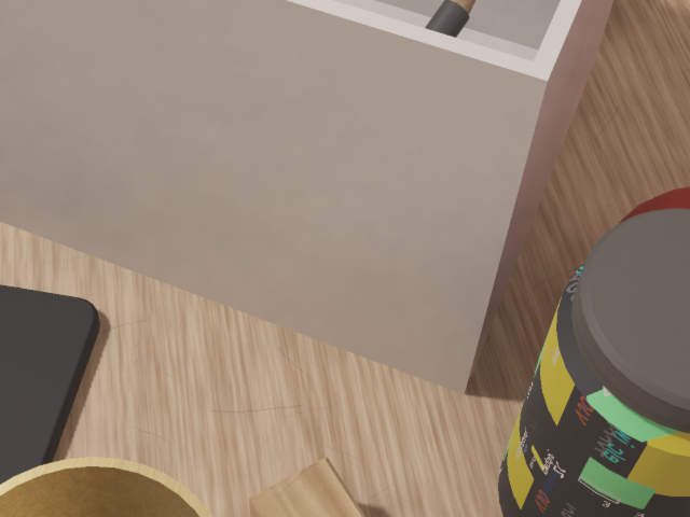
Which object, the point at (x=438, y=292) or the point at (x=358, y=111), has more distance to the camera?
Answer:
The point at (x=438, y=292)
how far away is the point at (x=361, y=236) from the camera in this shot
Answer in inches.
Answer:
14.4 in
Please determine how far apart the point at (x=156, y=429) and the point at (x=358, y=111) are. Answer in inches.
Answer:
6.2 in
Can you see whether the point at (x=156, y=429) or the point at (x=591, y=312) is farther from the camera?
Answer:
The point at (x=156, y=429)
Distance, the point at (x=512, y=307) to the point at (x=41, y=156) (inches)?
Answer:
7.7 in
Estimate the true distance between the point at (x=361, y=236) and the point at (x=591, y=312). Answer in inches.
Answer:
4.1 in
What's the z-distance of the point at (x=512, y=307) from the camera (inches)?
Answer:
17.5 in
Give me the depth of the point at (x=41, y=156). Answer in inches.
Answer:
16.1 in
